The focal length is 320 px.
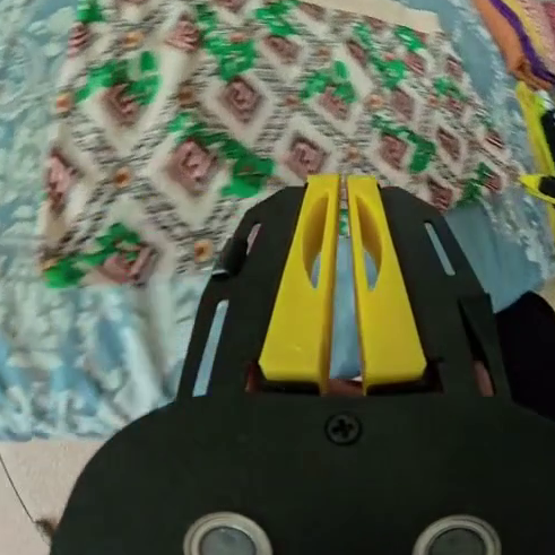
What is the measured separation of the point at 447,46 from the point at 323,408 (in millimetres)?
758

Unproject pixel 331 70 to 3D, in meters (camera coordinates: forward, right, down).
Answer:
(0.387, 0.070, -0.296)

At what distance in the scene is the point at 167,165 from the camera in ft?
1.039

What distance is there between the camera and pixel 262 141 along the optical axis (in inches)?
13.91

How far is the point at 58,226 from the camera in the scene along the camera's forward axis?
0.914 feet

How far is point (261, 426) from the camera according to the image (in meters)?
0.058

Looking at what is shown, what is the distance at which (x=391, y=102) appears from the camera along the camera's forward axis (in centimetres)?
42.0

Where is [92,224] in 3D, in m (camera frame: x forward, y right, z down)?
(0.290, -0.185, -0.041)

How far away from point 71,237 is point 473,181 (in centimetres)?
59.2

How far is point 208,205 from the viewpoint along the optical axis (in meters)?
0.333

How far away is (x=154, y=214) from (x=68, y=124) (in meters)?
0.138

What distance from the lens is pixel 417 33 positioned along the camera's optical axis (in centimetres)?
46.1

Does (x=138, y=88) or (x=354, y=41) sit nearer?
(x=138, y=88)

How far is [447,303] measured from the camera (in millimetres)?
74

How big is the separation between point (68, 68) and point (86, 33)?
5.7 centimetres

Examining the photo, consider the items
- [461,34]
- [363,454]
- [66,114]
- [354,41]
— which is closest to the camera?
[363,454]

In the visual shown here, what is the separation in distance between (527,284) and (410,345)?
685 millimetres

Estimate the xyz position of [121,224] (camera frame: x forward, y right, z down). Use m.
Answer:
(0.301, -0.157, -0.045)

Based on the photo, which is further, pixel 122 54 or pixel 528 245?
pixel 528 245

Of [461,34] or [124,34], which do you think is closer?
[124,34]

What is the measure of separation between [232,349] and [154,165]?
0.965ft

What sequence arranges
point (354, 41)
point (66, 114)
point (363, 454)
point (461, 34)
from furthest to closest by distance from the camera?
point (461, 34) → point (354, 41) → point (66, 114) → point (363, 454)

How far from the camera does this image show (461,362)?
64mm
